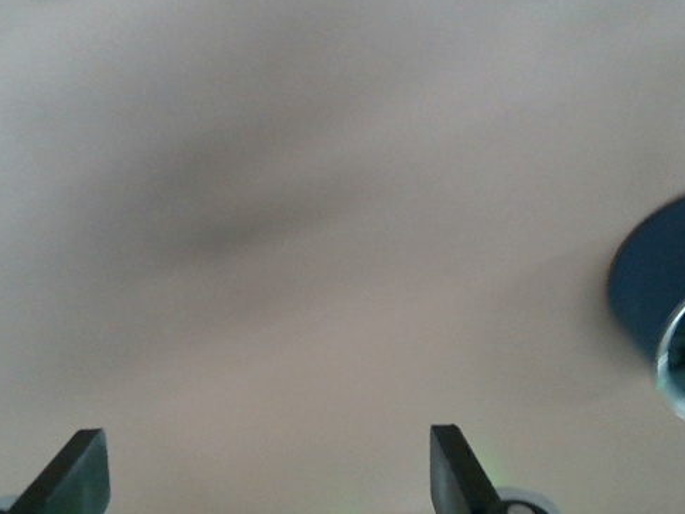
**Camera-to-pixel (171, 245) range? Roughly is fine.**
approximately 41 centimeters

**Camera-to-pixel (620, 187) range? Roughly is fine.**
approximately 41 centimeters

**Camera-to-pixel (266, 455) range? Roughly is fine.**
approximately 55 centimeters

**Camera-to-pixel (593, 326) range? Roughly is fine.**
approximately 48 centimeters

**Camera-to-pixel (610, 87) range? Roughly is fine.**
approximately 37 centimeters

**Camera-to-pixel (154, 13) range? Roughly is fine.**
approximately 33 centimeters

